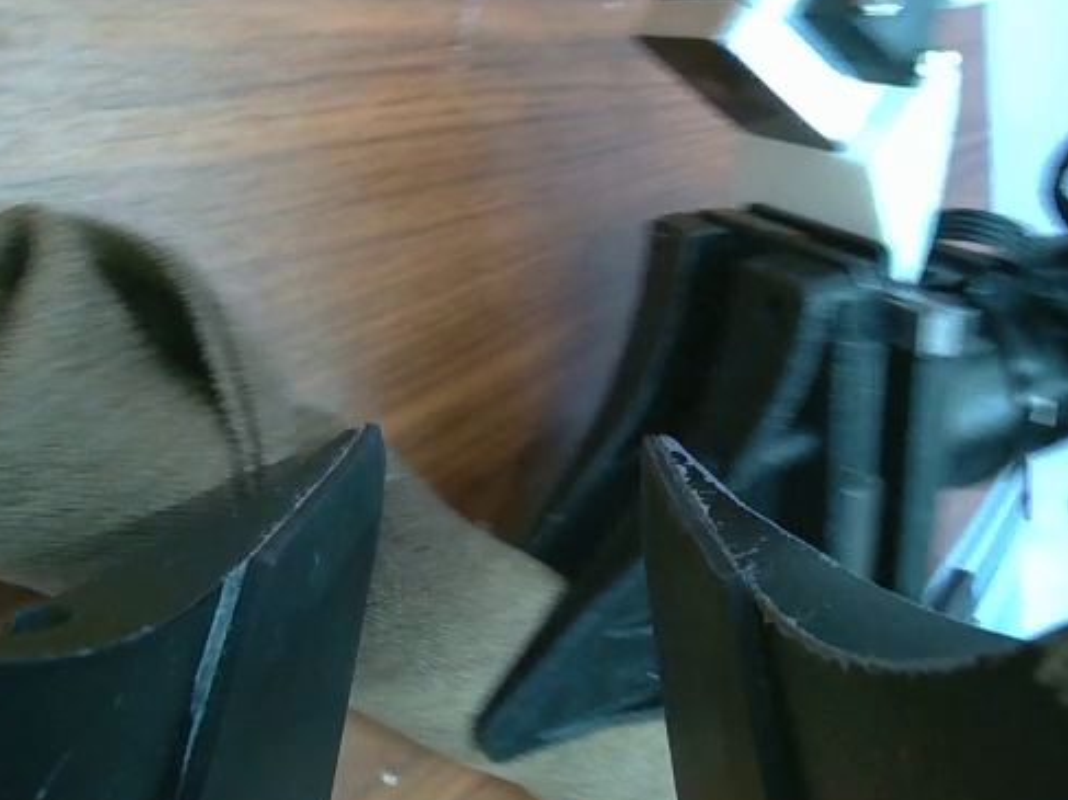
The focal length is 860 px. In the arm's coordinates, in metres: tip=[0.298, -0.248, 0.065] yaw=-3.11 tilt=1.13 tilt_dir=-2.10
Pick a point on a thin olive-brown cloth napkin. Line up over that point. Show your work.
Thin olive-brown cloth napkin: at (51, 384)
Going straight down, the gripper lands at: (326, 431)
Gap right in the picture ≈ -0.063 m
Gap up in the picture ≈ 0.013 m
Picture right, in the arm's axes = (cos(yaw), sin(yaw)) = (cos(-3.11), sin(-3.11)) = (-1.000, -0.032)
Picture up, in the arm's axes = (-sin(yaw), cos(yaw)) = (0.032, -1.000)
Move = gap right × picture right + gap up × picture up = -0.063 × (-1.000, -0.032) + 0.013 × (0.032, -1.000) = (0.063, -0.011) m
New position = tip + move = (0.298, -0.248) + (0.063, -0.011) = (0.361, -0.259) m
Distance to move = √(0.063² + (-0.011)²) = 0.064 m
Lined up already (within 0.02 m)? 0.064 ≥ 0.02, so no
